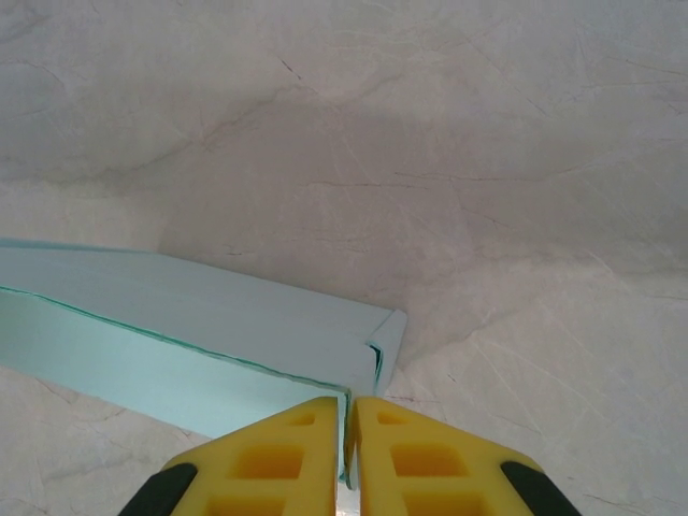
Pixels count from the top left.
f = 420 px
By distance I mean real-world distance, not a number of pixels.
Between the point at <323, 206> and the point at <123, 421>, how far is it?
6.9 inches.

camera to the point at <272, 110> distance pls
9.8 inches.

The point at <134, 59> — depth?
10.8 inches.

What's the camera depth reading for the point at <123, 421>?
9.9 inches.

distance camera the point at <601, 156>
8.1 inches.

How far does the point at <141, 228> lie from the point of view of this shot?
10.3 inches.

Find the distance between the point at <323, 206> and the camera.
9.3 inches.

